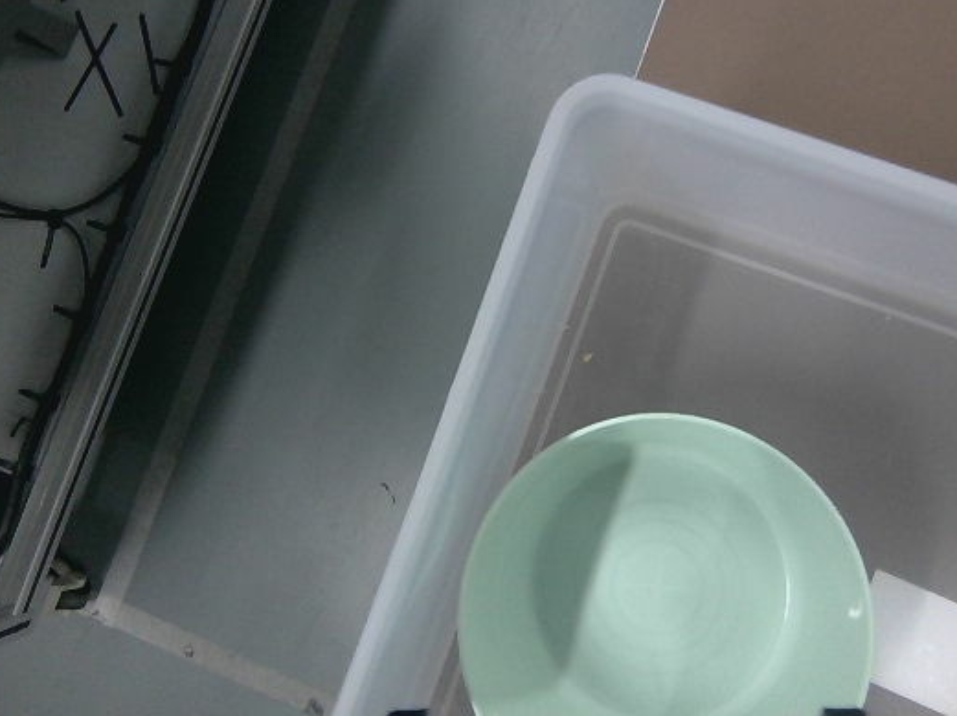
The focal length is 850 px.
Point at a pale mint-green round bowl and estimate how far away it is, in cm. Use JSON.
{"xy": [662, 568], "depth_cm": 29.3}
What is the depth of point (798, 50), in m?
0.31
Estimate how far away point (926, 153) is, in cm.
30.2
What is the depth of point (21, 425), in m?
1.06
